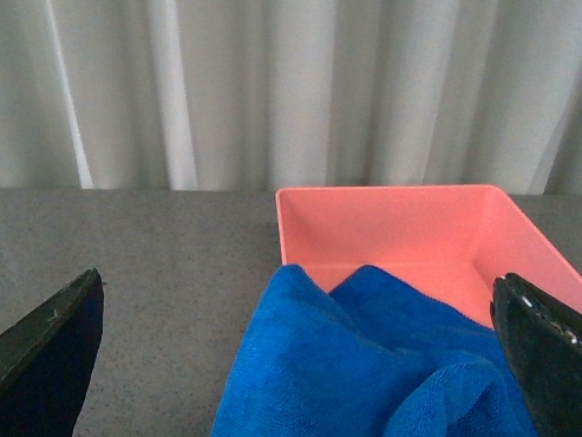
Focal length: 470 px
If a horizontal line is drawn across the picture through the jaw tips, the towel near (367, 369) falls below it.
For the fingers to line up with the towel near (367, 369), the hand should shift 68 millimetres to the right.
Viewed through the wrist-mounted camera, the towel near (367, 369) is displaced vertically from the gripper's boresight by 193 millimetres down.
